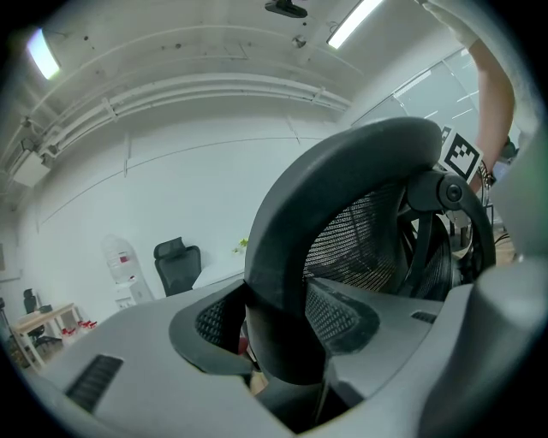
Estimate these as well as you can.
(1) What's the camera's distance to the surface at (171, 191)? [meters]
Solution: roughly 1.40m
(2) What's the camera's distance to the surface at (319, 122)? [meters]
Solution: roughly 2.72m
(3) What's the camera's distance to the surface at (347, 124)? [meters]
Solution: roughly 2.74m
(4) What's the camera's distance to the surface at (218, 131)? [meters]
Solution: roughly 1.77m
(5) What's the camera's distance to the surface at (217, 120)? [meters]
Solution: roughly 1.80m
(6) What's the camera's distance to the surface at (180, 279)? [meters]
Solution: roughly 1.19m
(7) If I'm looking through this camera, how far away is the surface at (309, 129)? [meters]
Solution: roughly 2.51m
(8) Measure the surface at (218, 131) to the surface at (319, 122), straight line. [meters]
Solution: roughly 2.42m
